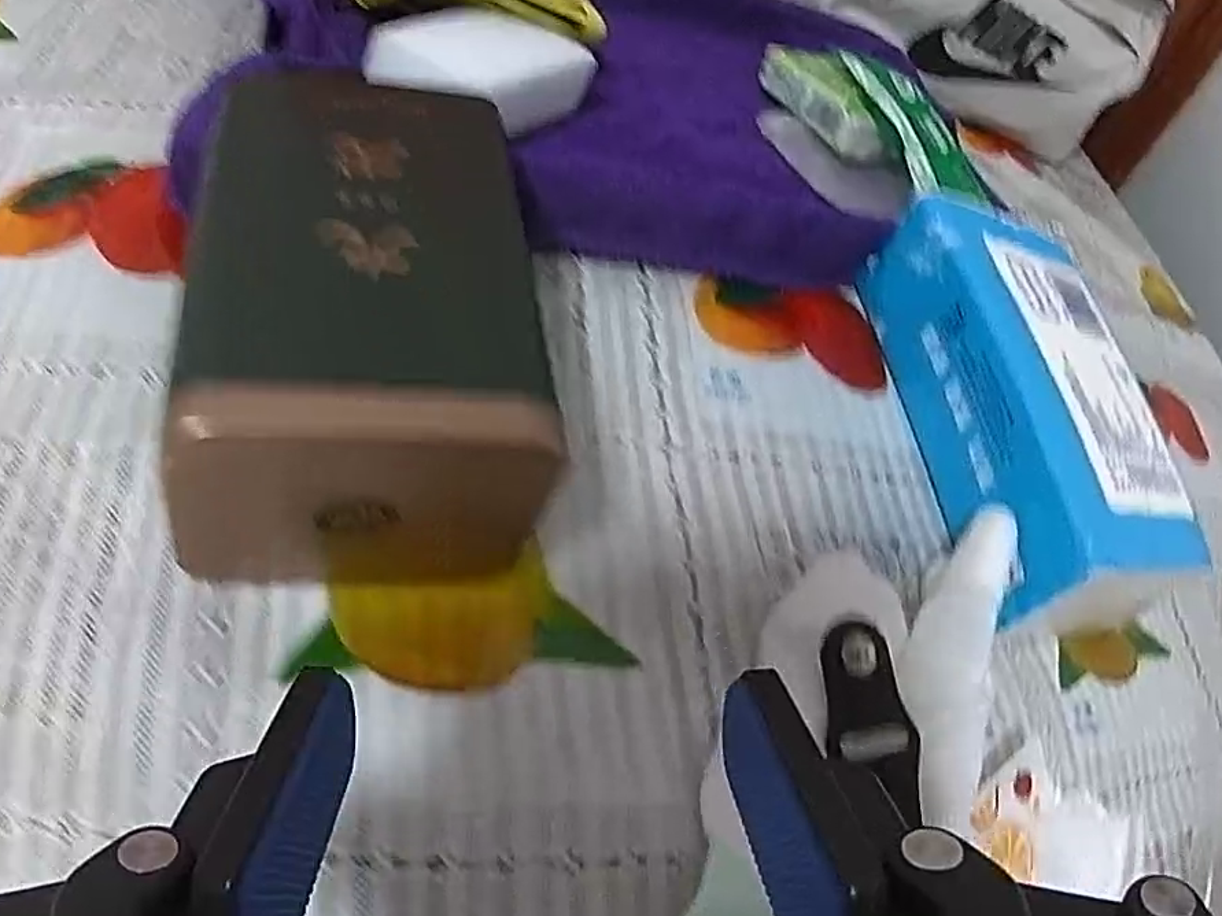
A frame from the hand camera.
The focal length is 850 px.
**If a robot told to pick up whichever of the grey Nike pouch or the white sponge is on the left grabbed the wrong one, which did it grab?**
The grey Nike pouch.

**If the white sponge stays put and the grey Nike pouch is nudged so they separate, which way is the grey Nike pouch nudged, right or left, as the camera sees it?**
Right.

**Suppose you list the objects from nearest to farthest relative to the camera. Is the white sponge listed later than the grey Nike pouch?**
No.

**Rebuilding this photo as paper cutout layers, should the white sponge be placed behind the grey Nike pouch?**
No.

